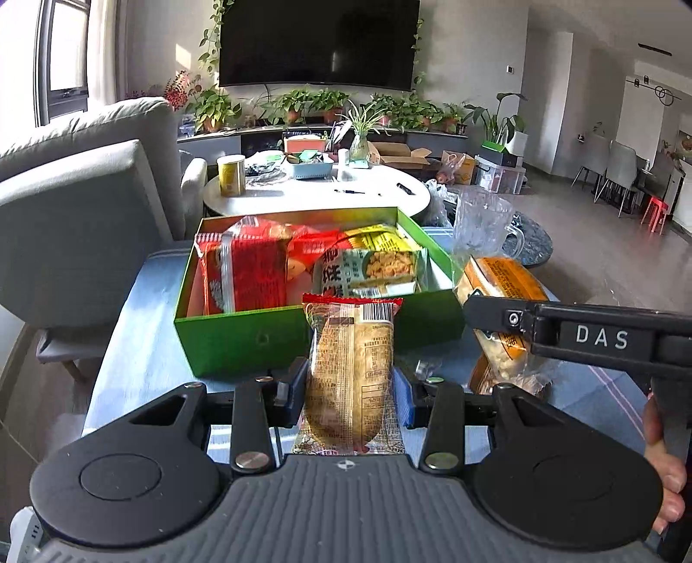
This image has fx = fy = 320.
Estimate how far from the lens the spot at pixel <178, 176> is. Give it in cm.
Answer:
58
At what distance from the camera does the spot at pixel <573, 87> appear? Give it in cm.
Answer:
275
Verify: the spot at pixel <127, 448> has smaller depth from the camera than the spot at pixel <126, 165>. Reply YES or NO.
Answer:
YES.
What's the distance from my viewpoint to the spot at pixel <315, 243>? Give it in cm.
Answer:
33
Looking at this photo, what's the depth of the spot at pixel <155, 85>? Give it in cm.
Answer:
174
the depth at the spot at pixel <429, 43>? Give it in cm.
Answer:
218
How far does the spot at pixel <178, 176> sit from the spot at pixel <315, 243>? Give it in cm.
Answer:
44
